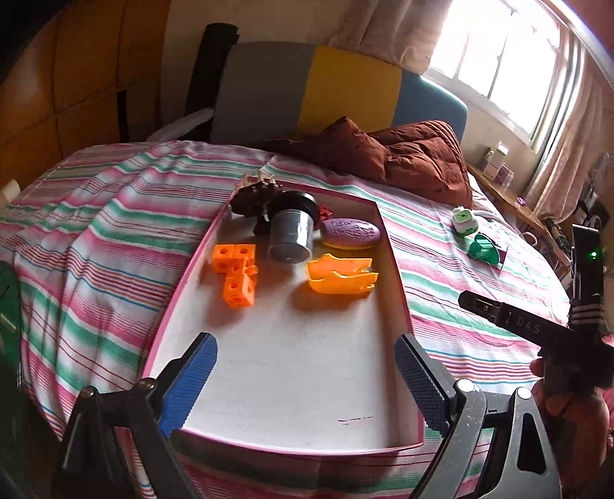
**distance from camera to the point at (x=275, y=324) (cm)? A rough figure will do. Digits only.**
19

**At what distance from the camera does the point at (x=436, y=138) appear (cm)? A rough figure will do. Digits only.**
55

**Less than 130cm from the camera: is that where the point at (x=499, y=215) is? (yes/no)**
Yes.

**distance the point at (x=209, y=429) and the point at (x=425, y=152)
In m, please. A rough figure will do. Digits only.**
0.70

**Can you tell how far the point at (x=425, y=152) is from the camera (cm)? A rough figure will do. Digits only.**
52

